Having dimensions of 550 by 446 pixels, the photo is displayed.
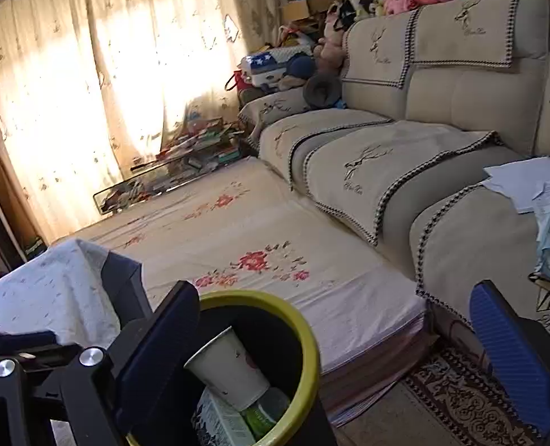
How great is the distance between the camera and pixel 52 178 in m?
2.489

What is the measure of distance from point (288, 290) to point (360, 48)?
144.1 cm

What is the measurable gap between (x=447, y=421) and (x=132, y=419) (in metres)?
0.916

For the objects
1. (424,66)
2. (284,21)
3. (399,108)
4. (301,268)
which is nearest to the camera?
(301,268)

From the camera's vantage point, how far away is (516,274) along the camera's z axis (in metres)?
0.525

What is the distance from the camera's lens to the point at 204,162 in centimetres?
252.5

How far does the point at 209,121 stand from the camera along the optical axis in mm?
2729

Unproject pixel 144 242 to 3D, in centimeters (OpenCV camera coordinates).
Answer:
(-71.9, 11.5, 182.2)

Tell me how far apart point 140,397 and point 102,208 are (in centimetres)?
274.0

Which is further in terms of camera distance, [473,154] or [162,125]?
[162,125]

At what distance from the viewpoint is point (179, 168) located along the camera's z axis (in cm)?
250.9

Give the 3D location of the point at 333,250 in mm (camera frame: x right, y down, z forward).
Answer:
(208, 98, 1238)

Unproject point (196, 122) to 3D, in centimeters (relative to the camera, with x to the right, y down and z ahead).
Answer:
(-66.2, -80.5, 273.5)

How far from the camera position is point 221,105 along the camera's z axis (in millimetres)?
2755

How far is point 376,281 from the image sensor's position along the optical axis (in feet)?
3.320

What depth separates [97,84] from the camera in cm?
238.2

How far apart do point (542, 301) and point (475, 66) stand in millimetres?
979

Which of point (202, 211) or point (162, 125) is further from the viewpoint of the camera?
point (162, 125)

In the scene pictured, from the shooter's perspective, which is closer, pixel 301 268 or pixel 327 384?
pixel 327 384

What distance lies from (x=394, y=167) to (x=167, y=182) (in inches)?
75.97

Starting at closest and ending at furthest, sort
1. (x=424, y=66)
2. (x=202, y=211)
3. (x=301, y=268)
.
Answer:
1. (x=301, y=268)
2. (x=424, y=66)
3. (x=202, y=211)

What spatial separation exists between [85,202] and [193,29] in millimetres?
1665

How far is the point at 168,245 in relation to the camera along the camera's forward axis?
1.688 metres
